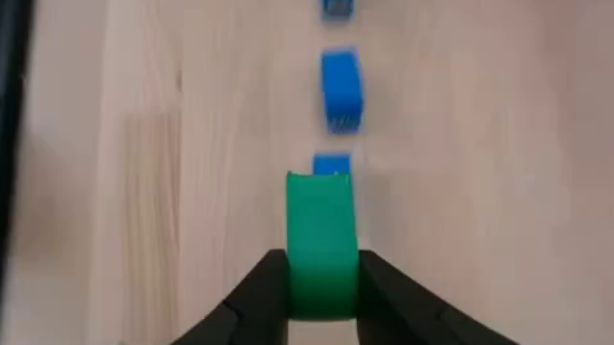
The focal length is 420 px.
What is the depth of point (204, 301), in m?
0.20
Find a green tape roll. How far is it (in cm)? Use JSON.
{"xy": [322, 246], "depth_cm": 9.8}
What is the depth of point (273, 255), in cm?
10.1
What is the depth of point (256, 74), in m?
0.22
